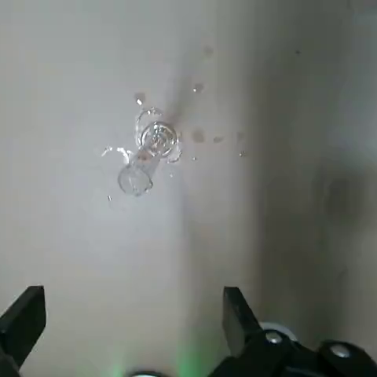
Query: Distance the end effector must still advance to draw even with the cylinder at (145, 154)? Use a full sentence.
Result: For the fingertips to be even with the cylinder at (145, 154), the arm must advance 37.7cm.
